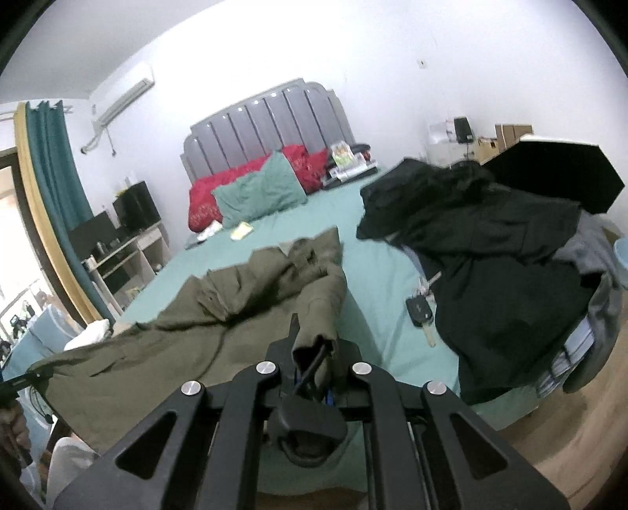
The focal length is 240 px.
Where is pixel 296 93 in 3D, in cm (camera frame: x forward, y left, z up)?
(157.5, 11.8, 134.0)

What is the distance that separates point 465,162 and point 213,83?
2.03m

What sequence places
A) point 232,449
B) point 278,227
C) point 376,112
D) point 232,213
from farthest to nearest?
point 376,112
point 232,213
point 278,227
point 232,449

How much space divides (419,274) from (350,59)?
6.720ft

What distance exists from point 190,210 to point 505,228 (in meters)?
1.77

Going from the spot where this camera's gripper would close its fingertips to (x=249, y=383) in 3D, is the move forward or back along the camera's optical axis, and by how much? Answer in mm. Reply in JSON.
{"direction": "back", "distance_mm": 57}

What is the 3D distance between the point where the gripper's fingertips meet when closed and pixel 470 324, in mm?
240

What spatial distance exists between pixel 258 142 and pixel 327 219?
1.27m

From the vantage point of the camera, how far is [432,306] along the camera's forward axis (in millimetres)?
345

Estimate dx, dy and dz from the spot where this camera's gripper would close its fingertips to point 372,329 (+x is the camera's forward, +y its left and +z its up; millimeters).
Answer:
(228, -94, -71)

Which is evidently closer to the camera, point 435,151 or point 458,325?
point 458,325

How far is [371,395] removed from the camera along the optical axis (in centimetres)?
6.6

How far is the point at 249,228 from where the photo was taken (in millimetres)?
1157

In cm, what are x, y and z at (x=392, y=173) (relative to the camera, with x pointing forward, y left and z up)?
(74.8, -27.6, 30.0)

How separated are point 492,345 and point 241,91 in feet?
7.11

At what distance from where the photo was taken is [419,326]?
0.32 metres

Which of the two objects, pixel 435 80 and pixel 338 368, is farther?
pixel 435 80

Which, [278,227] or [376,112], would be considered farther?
[376,112]

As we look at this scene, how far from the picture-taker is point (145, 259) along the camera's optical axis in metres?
1.65

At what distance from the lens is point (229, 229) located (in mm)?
1403

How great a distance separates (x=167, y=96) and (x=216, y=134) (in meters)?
0.68

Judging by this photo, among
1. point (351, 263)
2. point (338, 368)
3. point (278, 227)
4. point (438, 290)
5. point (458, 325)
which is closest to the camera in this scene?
point (338, 368)

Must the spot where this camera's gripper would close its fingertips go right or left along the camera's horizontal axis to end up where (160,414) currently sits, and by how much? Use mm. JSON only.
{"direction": "left", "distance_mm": 47}

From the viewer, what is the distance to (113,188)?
5.633ft

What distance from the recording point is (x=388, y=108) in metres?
1.72

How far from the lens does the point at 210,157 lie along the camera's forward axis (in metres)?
1.76

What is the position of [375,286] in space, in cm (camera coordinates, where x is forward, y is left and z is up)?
(44.7, -12.2, -4.8)
